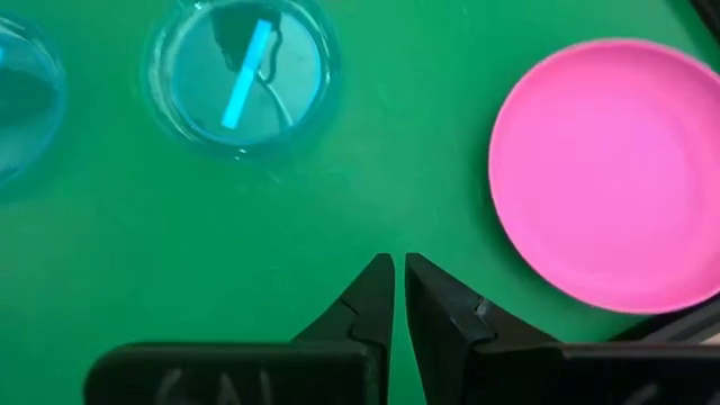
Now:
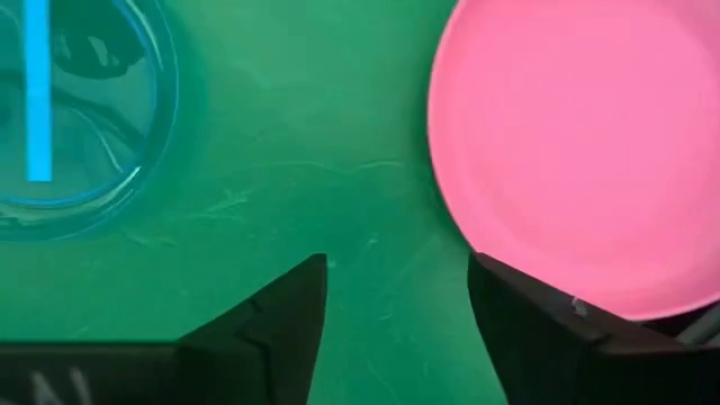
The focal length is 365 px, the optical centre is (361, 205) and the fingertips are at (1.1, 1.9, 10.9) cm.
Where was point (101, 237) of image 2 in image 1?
[252, 172]
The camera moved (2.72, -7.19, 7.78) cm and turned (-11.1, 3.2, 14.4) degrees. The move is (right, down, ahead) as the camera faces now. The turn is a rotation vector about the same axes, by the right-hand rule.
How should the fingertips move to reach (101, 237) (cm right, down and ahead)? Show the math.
In image 1: (252, 172)
Lens distortion: small
Corrected for the turn = (252, 172) rotated by (11.1, -3.2, -14.4) degrees = (212, 131)
Parallax in x = 212 - 101 = 111 px
Pixels from centre = 212 - 361 = -149 px
Depth = (focal length · move right - pixels from centre · move ahead) / parallax = (365 · 2.72 - (-149) · 7.78) / 111 = (992.8 - (-1159.22)) / 111 = 2152.02 / 111 = 19.4 cm
Right of the camera ≈ -14.0 cm
Down from the camera ≈ 1.8 cm
Offset = (right, down, depth) - fingertips = (-14.0, 1.8, 19.4) - (1.1, 1.9, 10.9) = (-15.1, -0.1, 8.5) cm
Would closing now pinch that exact spot? no
